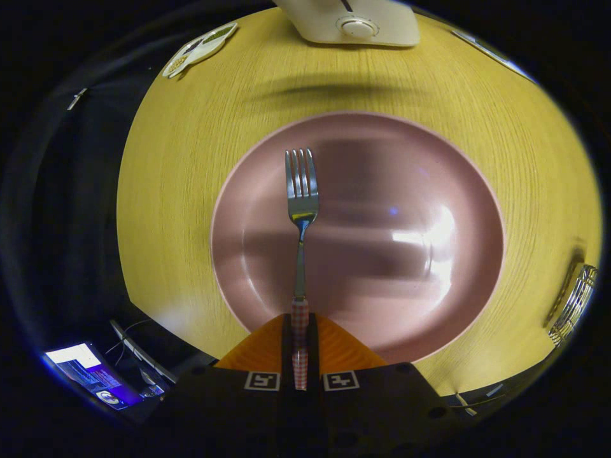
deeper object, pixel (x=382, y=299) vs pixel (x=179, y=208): pixel (x=179, y=208)
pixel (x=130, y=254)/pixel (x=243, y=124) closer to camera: pixel (x=243, y=124)
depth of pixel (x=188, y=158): 0.207m
